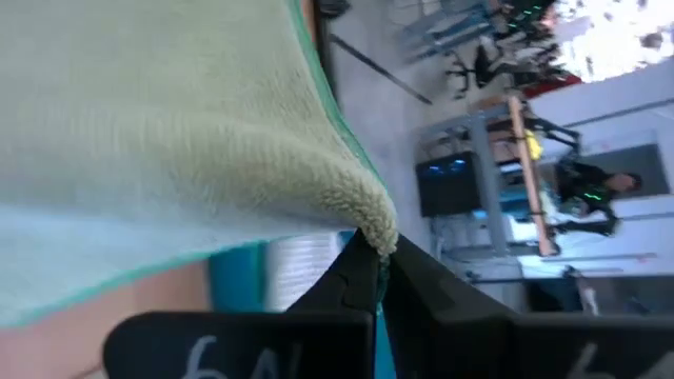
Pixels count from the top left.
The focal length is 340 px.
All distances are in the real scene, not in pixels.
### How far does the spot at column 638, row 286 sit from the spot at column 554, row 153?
They're about 4.2 ft apart.

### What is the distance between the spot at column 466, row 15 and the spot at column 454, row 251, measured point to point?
My estimate is 7.1 ft.

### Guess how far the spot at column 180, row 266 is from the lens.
Maybe 0.9 ft.

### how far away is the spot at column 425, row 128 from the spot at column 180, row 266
Just about 10.9 ft.

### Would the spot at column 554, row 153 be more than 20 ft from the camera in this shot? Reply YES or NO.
NO

